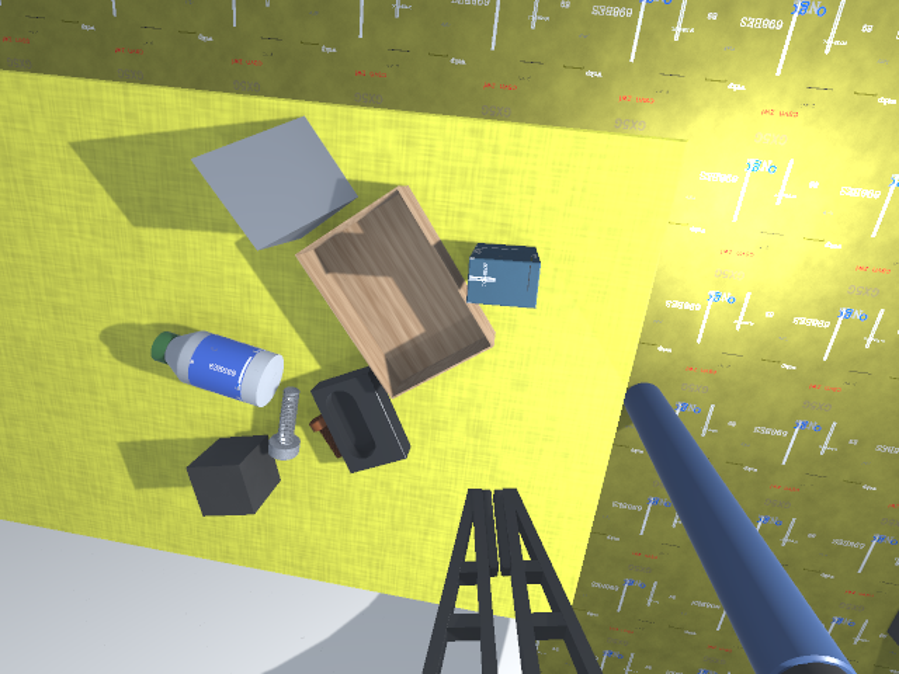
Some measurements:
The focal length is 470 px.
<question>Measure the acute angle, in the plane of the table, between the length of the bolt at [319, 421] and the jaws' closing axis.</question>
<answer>62°</answer>
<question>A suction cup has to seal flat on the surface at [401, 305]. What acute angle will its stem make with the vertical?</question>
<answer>0°</answer>
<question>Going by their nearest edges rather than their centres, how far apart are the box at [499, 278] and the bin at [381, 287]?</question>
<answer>8 millimetres</answer>
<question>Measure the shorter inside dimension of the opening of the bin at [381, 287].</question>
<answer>102 millimetres</answer>
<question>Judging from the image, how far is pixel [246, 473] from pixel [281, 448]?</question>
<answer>39 millimetres</answer>
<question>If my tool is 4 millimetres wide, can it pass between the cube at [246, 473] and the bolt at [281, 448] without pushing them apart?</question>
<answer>Yep</answer>
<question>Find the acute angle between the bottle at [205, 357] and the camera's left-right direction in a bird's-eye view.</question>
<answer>16°</answer>
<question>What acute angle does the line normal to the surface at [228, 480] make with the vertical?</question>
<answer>0°</answer>
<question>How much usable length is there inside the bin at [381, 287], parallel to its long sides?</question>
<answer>147 millimetres</answer>
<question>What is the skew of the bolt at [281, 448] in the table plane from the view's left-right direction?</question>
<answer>77°</answer>
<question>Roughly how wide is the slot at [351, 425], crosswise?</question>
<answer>31 millimetres</answer>
